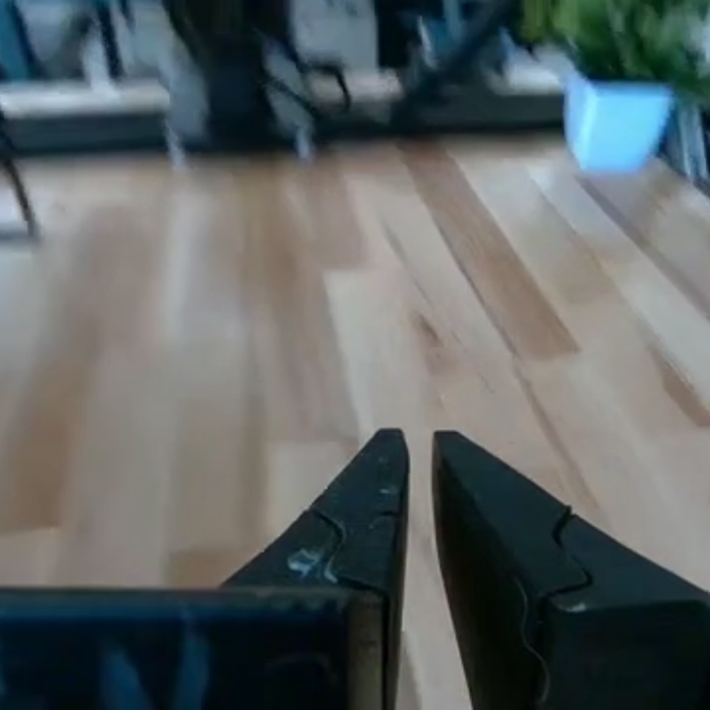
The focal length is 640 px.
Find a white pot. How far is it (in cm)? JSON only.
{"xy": [620, 111], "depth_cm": 49.1}
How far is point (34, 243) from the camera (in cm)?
43.3
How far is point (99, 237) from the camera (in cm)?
44.2
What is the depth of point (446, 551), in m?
0.093
